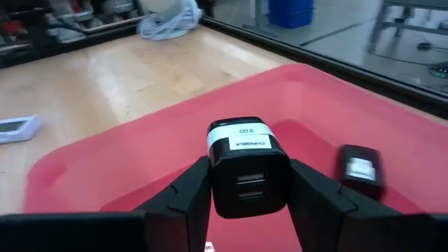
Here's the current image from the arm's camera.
max dimension of the black charger block at x=246, y=166: 4.6 centimetres
the black charger block at x=246, y=166 width across: 3.1 centimetres
the black charger block at x=246, y=166 depth (from camera): 8.9 centimetres
